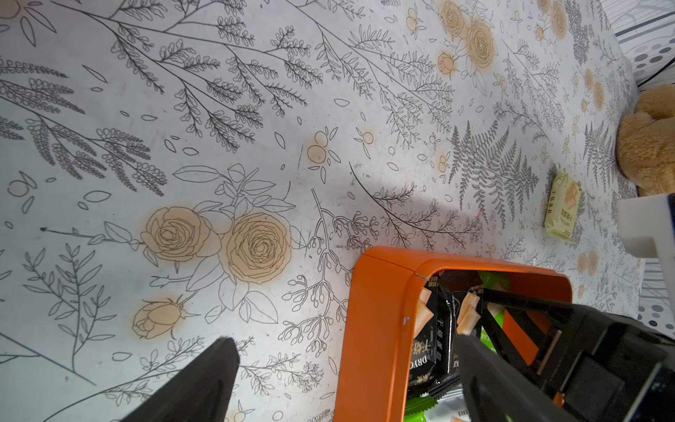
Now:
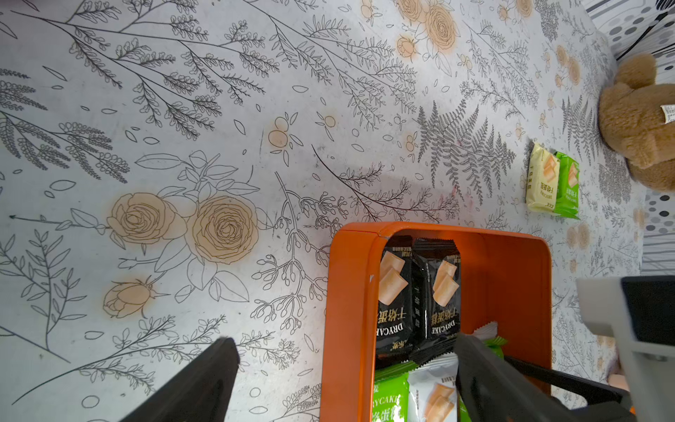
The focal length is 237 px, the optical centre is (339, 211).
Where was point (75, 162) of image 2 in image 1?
[111, 172]
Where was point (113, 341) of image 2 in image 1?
[141, 363]
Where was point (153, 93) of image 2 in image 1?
[195, 100]
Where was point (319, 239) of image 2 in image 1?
[349, 260]
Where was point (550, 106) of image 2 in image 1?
[574, 131]
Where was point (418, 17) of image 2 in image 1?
[460, 32]
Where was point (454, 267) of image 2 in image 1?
[477, 298]
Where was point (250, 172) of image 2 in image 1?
[287, 189]
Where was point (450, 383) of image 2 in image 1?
[466, 416]
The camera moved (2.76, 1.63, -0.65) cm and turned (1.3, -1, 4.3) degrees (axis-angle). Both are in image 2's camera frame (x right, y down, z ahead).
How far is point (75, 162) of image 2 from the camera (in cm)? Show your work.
In image 1: (111, 172)
Lens distortion: small
Without the rotation = (111, 172) rotated by (-1.3, 1, -4.3) degrees = (117, 195)
Shift in x = 117 - 75 = 42 px
Pixels from centre = 117 - 339 = -222 px
Depth = (focal length × move right - pixels from centre × move ahead) / shift = (237 × 2.76 - (-222) × (-0.65)) / 42 = (654.12 - 144.3) / 42 = 509.82 / 42 = 12.1 cm
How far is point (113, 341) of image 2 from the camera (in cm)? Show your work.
In image 1: (141, 363)
Lens distortion: small, but non-square pixels can throw off triangulation
Depth ≈ 12.2 cm
